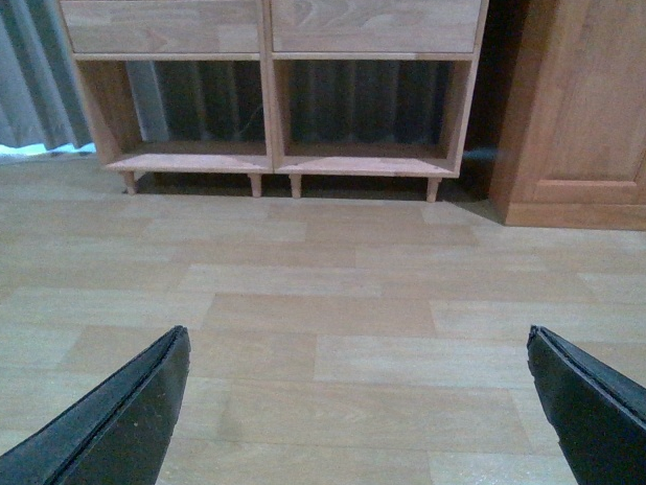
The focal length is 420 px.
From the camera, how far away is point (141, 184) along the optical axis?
57.60 inches

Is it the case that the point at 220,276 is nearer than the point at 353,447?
No

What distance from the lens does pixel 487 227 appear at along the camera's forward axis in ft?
4.009

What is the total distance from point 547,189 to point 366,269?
559mm

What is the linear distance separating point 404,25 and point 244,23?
413 millimetres

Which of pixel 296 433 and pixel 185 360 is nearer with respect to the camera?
pixel 185 360

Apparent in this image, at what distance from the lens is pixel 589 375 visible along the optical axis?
8.0cm

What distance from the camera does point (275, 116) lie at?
1239mm

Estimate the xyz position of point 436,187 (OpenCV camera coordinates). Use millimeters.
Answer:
(370, -179, 1361)

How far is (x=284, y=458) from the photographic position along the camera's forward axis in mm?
615

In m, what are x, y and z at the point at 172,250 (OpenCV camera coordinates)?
(-0.400, 0.021, 1.109)

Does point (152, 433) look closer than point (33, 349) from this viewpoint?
Yes

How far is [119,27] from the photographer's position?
1.113 m

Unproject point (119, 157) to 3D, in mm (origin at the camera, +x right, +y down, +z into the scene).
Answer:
(-705, -296, 1438)

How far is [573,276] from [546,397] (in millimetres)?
1083

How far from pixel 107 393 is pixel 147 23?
49.94 inches

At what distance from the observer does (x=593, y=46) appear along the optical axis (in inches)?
37.89

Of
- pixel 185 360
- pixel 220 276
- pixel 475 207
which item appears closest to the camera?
pixel 185 360

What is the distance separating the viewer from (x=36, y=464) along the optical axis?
60 mm

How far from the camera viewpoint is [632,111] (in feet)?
3.359

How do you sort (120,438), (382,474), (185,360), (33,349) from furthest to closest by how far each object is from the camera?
(33,349) > (382,474) > (185,360) > (120,438)

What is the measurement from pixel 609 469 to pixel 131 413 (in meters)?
0.089

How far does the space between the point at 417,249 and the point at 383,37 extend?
0.563 m
